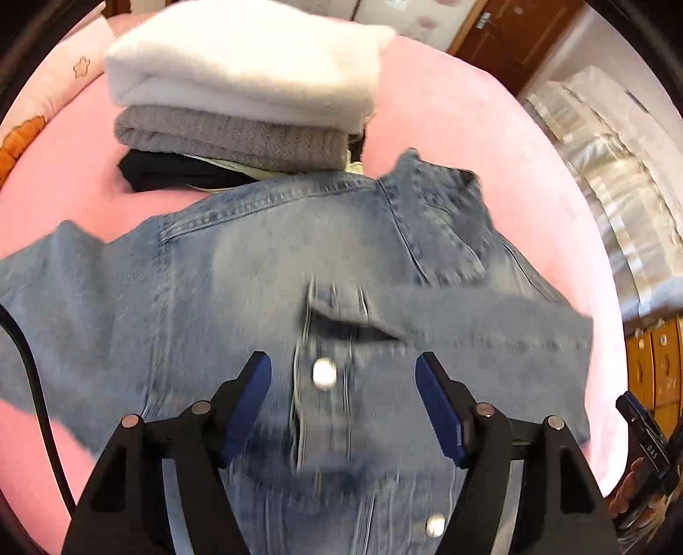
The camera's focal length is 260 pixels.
Where along the depth axis is the spot at pixel x=213, y=366, counting from the camera?
17.0 cm.
Depth of the spot at pixel x=475, y=246 from the viewer?
26.6 cm.
Guess how far the spot at pixel x=534, y=321 is from the lens.
26.5 cm.
